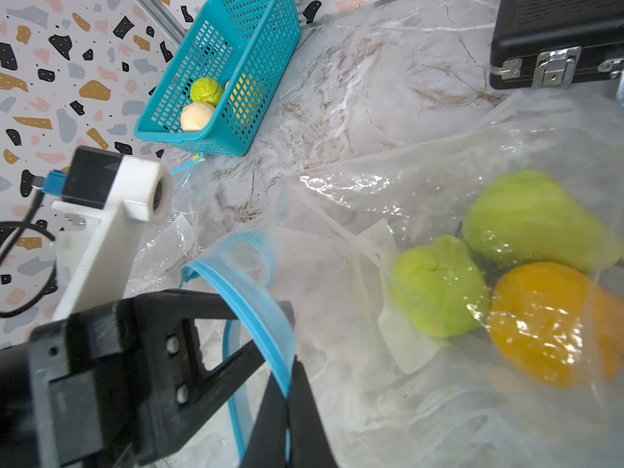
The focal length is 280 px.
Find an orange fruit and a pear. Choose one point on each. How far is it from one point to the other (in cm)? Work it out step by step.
Orange fruit: at (542, 296), depth: about 18.0 cm
Pear: at (526, 223), depth: about 20.8 cm
Gap in the image plane: about 4.6 cm
Depth gap = 20.8 - 18.0 = 2.8 cm
Distance = sqrt(gap in the image plane^2 + depth gap^2) = sqrt(4.6^2 + 2.8^2) = 5.4 cm
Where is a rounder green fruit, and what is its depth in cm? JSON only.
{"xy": [438, 284], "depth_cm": 23.3}
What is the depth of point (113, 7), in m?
0.635
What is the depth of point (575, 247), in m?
0.190
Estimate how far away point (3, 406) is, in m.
0.116
